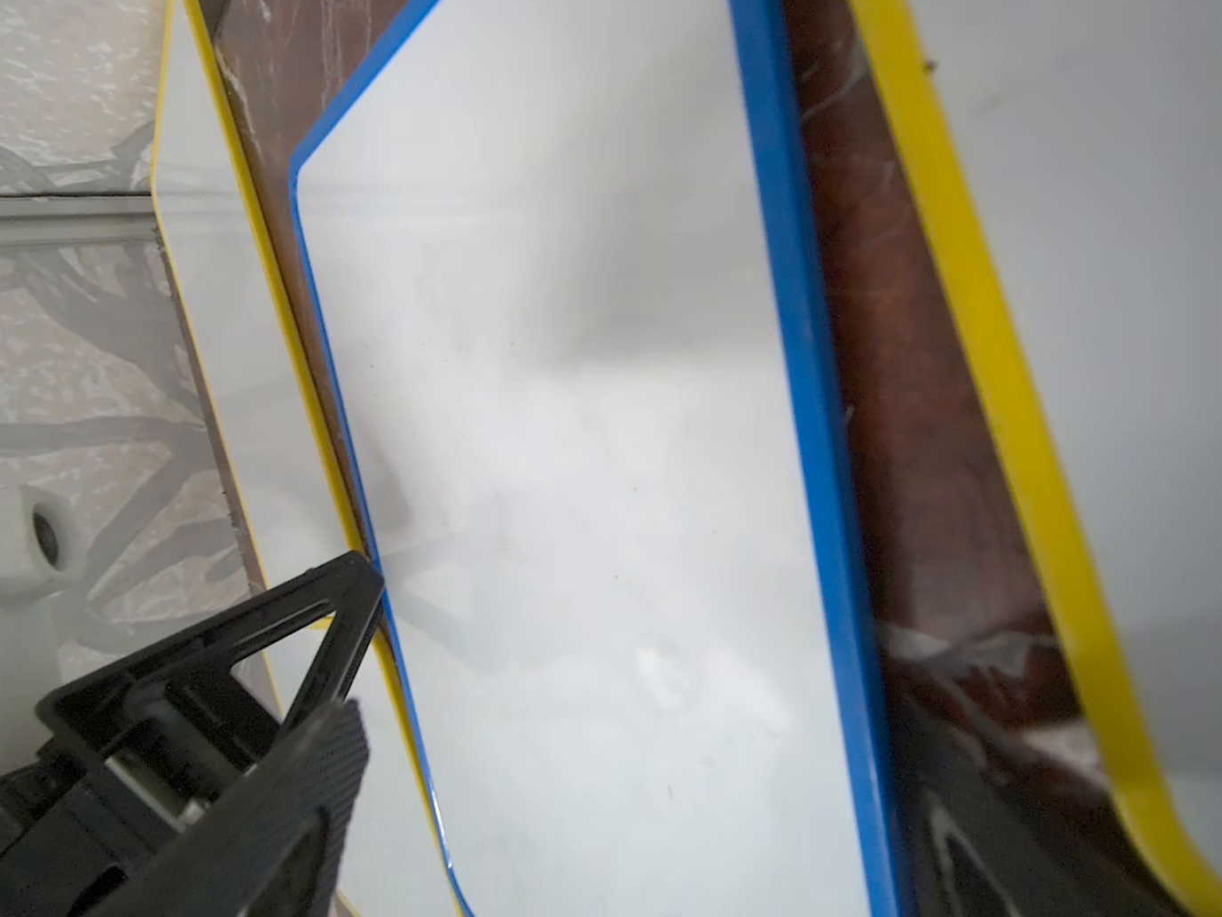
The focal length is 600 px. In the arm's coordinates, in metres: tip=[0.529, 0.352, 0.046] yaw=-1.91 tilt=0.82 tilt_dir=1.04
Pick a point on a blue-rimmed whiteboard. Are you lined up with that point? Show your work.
Blue-rimmed whiteboard: at (553, 198)
Going straight down, the gripper lands at: (737, 635)
Error right in the picture: about -0.053 m
Error up in the picture: about 0.074 m
Picture right, in the arm's axes = (cos(yaw), sin(yaw)) = (cos(-1.91), sin(-1.91)) = (-0.333, -0.943)
Picture up, in the arm's axes = (-sin(yaw), cos(yaw)) = (0.943, -0.333)
Move = error right * picture right + error up * picture up = -0.053 * (-0.333, -0.943) + 0.074 * (0.943, -0.333) = (0.087, 0.025) m
Target = tip + move = (0.529, 0.352) + (0.087, 0.025) = (0.616, 0.377) m
Distance to move = sqrt(0.087^2 + 0.025^2) = 0.091 m
Lined up (within 0.02 m)? 0.091 >= 0.02, so no
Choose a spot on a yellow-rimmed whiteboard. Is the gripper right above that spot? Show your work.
Yellow-rimmed whiteboard: at (299, 515)
Going straight down, the gripper lands at: (737, 635)
Error right in the picture: about -0.275 m
Error up in the picture: about -0.086 m (measured parallel to the ground, though from here the point appears above the landing spot)
Picture right, in the arm's axes = (cos(yaw), sin(yaw)) = (cos(-1.91), sin(-1.91)) = (-0.333, -0.943)
Picture up, in the arm's axes = (-sin(yaw), cos(yaw)) = (0.943, -0.333)
Move = error right * picture right + error up * picture up = -0.275 * (-0.333, -0.943) + (-0.086) * (0.943, -0.333) = (0.010, 0.288) m
Target = tip + move = (0.529, 0.352) + (0.010, 0.288) = (0.539, 0.640) m
Distance to move = sqrt(0.010^2 + 0.288^2) = 0.288 m
Lined up (within 0.02 m)? 0.288 >= 0.02, so no
